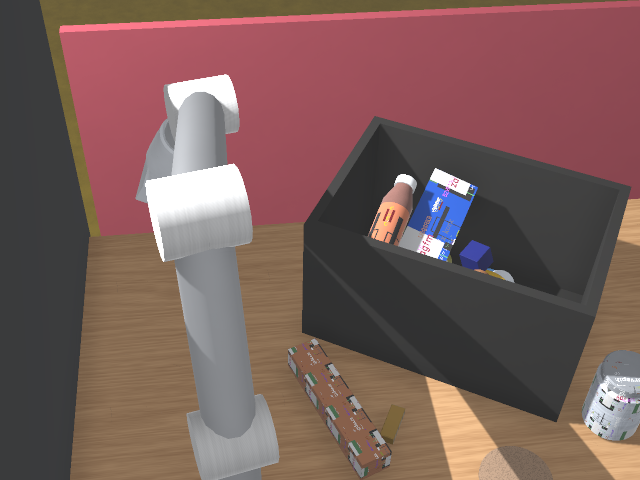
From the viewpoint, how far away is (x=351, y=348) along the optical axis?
4.233 feet

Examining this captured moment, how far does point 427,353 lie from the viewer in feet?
4.030

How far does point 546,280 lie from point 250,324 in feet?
1.525

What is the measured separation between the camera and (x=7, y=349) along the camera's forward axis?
0.864 m

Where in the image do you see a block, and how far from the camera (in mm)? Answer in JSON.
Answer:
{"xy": [476, 256], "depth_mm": 1204}

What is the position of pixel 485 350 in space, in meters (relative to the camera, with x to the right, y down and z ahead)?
(0.219, 0.146, 1.176)

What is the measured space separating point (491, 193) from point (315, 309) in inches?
12.39

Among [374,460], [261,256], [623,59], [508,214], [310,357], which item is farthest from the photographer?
[623,59]

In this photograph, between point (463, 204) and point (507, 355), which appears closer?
point (507, 355)

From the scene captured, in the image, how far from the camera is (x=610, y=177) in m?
1.799

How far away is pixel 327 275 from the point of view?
120.7 cm

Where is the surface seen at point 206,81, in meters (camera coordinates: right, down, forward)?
(-0.145, -0.203, 1.138)

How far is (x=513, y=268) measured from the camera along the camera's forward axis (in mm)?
1399

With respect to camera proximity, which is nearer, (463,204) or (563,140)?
(463,204)

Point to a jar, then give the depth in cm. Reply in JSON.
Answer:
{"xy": [614, 397], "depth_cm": 113.3}

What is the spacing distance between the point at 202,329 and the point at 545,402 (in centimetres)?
55.4

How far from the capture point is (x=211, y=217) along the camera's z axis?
0.788 m

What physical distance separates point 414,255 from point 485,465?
292 millimetres

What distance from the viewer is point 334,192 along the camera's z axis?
47.49 inches
